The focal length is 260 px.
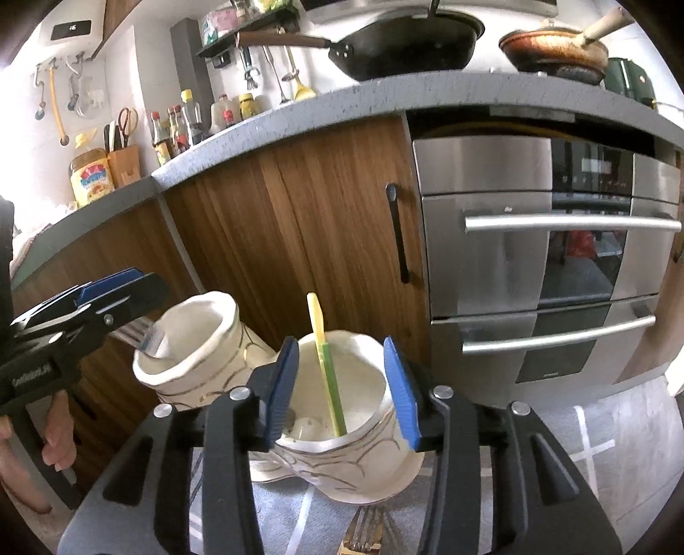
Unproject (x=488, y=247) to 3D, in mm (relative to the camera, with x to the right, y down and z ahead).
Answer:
(217, -48, 336)

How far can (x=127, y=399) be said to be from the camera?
1.062ft

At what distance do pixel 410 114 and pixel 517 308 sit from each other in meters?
0.35

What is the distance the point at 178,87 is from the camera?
2.260 feet

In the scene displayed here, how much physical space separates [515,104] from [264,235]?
417 millimetres

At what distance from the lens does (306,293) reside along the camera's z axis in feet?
1.54

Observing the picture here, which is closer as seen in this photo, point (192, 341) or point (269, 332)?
point (192, 341)

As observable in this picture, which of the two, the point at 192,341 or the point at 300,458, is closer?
the point at 300,458

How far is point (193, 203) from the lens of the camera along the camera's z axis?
0.42 meters

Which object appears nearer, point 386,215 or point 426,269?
point 386,215

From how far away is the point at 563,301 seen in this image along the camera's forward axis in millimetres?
337

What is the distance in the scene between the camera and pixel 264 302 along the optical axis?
511mm

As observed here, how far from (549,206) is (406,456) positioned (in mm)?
361

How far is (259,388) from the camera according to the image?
0.08 metres

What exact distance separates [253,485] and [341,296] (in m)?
0.33

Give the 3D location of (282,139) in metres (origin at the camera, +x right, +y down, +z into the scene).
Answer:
(-0.080, -0.198, 0.328)

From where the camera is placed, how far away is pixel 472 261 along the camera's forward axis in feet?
1.16

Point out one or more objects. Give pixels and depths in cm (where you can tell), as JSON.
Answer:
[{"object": "steel oven", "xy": [534, 238], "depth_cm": 30.5}, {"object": "yellow-green stick", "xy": [326, 376]}]
